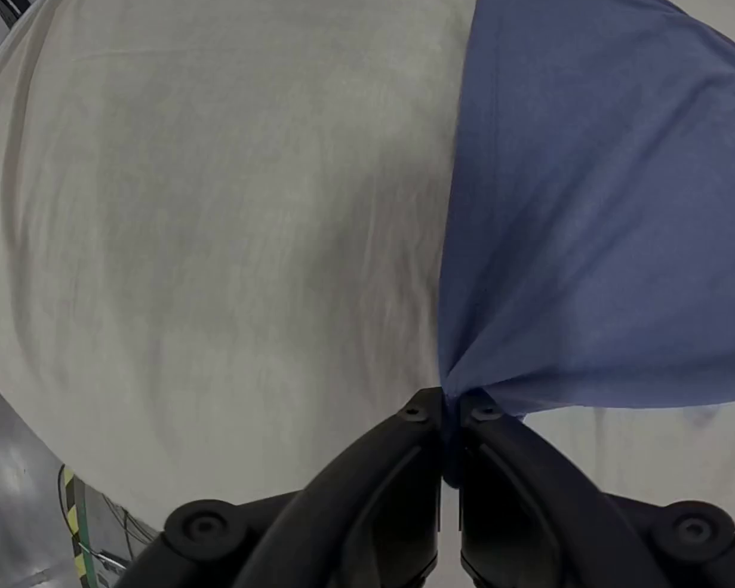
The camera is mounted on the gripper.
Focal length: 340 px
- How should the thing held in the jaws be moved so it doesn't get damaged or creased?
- Lift it slowly by the edge and keep it smooth, without pulling hard enough to stretch it.
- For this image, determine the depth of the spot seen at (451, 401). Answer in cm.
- 10.6 cm
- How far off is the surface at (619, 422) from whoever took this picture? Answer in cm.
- 13.8 cm
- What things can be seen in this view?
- There is a black two-fingered gripper, a piece of blue fabric, a pale cloth-covered surface, some cables and a strip of yellow and black striped tape.
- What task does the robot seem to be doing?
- Handling or folding fabric
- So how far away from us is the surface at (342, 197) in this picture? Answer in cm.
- 16.1 cm
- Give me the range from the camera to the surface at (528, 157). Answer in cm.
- 15.6 cm
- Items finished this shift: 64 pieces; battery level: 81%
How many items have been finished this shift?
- 64 pieces have been finished this shift.
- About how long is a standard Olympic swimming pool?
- A standard Olympic swimming pool is 50 metres long.
